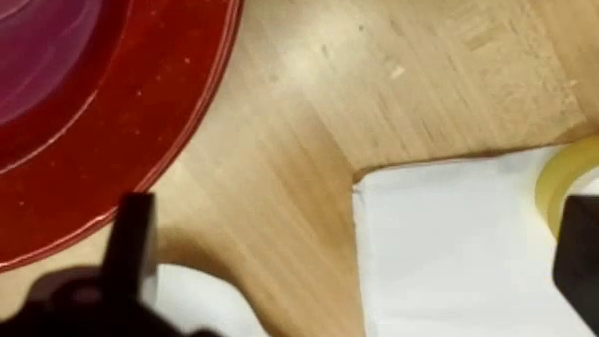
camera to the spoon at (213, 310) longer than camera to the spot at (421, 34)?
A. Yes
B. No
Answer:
A.
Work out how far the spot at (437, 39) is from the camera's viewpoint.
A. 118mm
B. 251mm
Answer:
B.
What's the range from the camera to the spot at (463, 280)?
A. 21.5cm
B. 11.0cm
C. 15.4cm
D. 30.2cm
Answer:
D.
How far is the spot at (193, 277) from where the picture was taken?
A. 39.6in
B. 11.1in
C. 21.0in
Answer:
B.
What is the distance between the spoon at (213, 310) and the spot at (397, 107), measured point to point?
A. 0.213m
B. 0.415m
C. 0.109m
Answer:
C.
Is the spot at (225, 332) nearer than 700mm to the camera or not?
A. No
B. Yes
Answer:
B.
